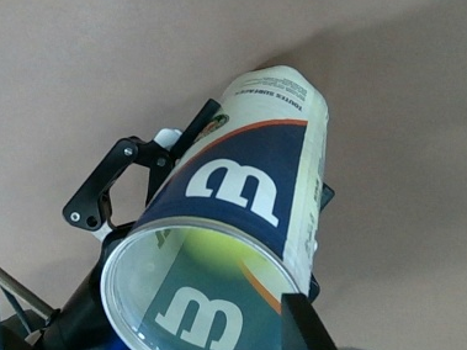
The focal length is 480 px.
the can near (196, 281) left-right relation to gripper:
right
